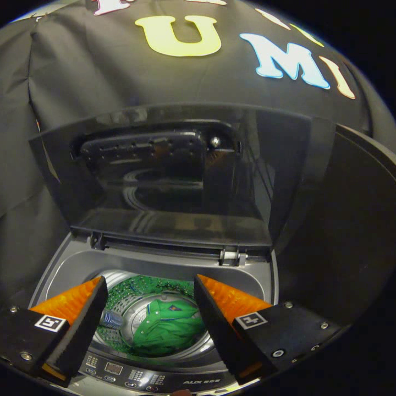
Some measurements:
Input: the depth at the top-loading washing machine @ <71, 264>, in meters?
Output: 0.242m
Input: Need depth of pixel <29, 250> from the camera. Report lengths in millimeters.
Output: 442mm
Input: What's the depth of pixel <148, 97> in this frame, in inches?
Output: 20.7in
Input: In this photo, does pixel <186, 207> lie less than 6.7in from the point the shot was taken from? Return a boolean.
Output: false
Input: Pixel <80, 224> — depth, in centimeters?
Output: 27.4cm
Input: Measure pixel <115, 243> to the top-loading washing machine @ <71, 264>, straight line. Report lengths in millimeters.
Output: 98mm
